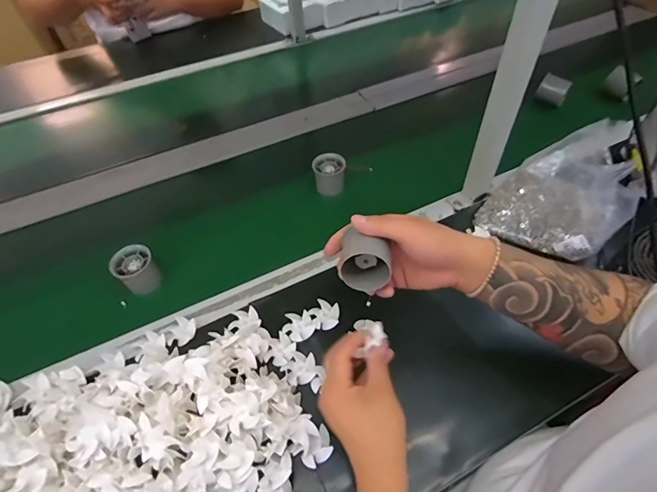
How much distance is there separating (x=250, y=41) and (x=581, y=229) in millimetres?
1161

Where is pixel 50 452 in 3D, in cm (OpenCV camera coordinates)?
(-28.2, 21.0, 38.4)

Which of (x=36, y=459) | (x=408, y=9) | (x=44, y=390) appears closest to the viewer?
(x=36, y=459)

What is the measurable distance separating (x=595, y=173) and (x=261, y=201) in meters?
0.568

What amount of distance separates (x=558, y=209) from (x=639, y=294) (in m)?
0.255

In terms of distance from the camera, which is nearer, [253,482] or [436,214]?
[253,482]

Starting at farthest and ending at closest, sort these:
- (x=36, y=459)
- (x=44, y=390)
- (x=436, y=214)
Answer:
(x=436, y=214)
(x=44, y=390)
(x=36, y=459)

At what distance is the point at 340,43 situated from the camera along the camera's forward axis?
1.147 metres

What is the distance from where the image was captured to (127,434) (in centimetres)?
39.6

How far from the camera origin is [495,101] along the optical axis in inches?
21.16

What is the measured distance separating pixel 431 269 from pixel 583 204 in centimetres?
33.9

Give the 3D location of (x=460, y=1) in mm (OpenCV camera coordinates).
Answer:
(423, -786, 1215)

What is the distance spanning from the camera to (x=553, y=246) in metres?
0.555

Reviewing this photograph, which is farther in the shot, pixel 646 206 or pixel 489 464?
pixel 646 206

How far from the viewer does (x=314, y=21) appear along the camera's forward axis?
1.079 metres

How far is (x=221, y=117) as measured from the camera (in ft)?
3.926

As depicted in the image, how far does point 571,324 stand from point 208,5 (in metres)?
1.241

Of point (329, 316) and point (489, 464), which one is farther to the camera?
point (329, 316)

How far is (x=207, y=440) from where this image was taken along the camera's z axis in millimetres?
397

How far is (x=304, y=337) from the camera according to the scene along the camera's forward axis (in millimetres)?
495

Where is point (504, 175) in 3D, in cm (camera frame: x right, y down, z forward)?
(30.0, -12.0, 64.5)

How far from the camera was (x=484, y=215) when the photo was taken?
0.607 metres

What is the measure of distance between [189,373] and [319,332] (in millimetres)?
168
